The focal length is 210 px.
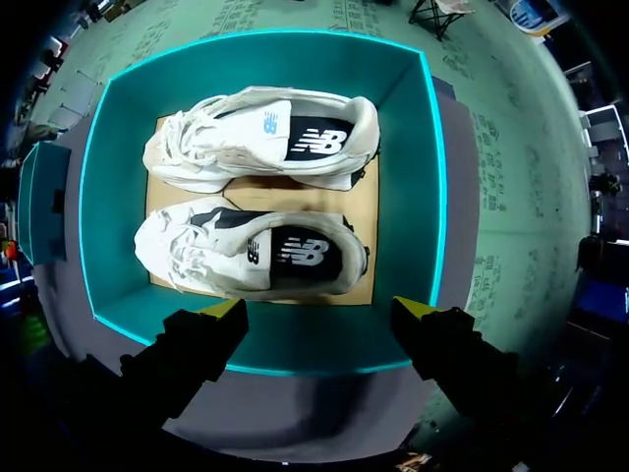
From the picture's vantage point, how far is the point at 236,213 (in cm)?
19.2

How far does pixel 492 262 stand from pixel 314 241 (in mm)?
1688

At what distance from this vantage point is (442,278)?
29.9 cm

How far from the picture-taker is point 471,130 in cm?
29.2

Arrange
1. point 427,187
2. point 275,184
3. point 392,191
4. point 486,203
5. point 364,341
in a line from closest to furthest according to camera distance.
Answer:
point 427,187 < point 364,341 < point 392,191 < point 275,184 < point 486,203

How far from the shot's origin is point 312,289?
0.629ft

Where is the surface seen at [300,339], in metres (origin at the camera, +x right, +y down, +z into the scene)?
(-0.019, 0.113, 0.185)

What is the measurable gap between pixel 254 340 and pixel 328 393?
24.6 centimetres

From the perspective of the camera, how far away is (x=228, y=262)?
0.17 m

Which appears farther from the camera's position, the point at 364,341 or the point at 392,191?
the point at 392,191

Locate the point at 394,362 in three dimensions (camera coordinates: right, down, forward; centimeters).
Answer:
(6.6, 11.9, 14.5)

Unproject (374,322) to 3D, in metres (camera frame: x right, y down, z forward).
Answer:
(0.067, 0.115, 0.226)

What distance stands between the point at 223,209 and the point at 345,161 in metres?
0.13

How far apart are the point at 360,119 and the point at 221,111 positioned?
0.13 meters

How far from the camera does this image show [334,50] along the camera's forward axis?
0.486 feet

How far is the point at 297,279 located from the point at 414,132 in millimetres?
190

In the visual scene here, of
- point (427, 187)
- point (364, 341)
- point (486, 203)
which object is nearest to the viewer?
point (427, 187)

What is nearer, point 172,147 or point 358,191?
point 172,147

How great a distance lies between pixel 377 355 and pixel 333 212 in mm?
178

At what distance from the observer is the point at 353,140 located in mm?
151

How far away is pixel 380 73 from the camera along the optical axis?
0.18 meters

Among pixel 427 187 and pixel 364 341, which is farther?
pixel 364 341

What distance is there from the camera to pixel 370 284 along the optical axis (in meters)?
0.28
